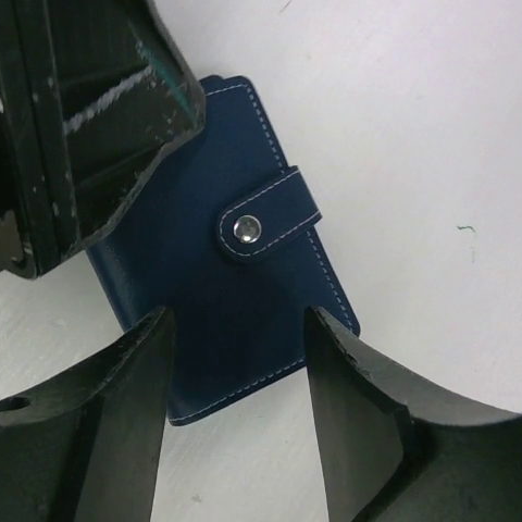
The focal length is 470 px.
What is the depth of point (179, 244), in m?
0.154
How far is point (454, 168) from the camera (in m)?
0.207
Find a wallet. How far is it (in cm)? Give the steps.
Pixel: (211, 252)
Edge pixels: (107, 296), (310, 195)
Size in the image = √((310 - 107)² + (296 - 195)²) = 227 px
Physical size ≈ 7.5 cm
Depth = focal length × physical size / size in the image = 470 × 7.5 / 227 = 15.5 cm
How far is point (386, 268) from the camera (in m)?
0.196
